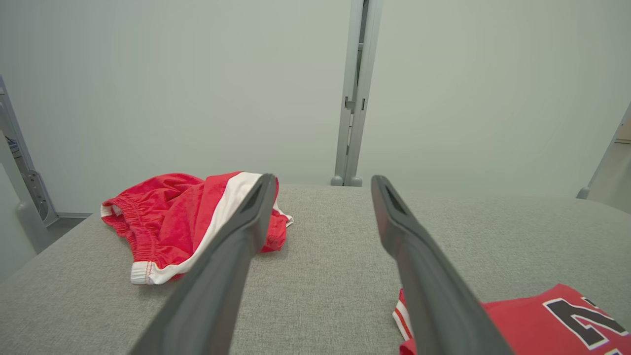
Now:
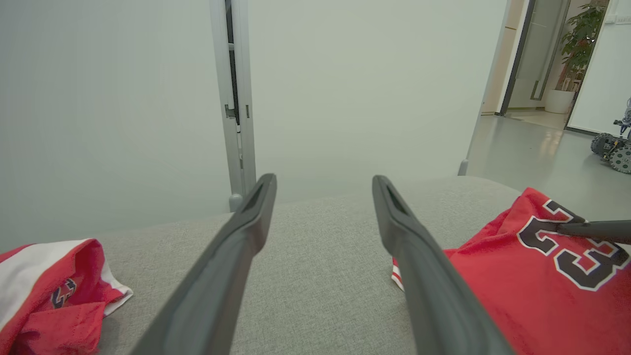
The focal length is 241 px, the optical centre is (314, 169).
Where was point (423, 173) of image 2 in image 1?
[532, 192]
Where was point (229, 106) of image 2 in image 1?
[349, 98]
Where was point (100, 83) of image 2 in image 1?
[257, 69]
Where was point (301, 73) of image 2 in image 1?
[420, 73]
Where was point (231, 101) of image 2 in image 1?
[351, 94]
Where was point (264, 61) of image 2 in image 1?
[387, 60]
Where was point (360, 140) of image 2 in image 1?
[466, 145]
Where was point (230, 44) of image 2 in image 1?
[360, 44]
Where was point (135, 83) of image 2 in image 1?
[281, 72]
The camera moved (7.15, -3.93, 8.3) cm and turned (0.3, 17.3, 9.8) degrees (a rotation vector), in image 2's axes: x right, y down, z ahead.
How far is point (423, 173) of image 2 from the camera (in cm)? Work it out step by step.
In image 1: (532, 192)
Lens distortion: too large to triangulate
Depth ≈ 101.9 cm
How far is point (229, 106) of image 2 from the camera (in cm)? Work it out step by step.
In image 1: (349, 98)
Lens distortion: small
With the camera's turn undone = (349, 98) rotated by (-0.3, -17.3, -9.8) degrees = (263, 100)
Shift in x = 263 − 229 = 34 px
Pixels from centre = 263 − 314 = -51 px
Depth = (focal length × move right − pixels from centre × move ahead) / shift = (241 × 7.15 − (-51) × 8.3) / 34 = (1723.15 − (-423.3)) / 34 = 2146.45 / 34 = 63.1 cm
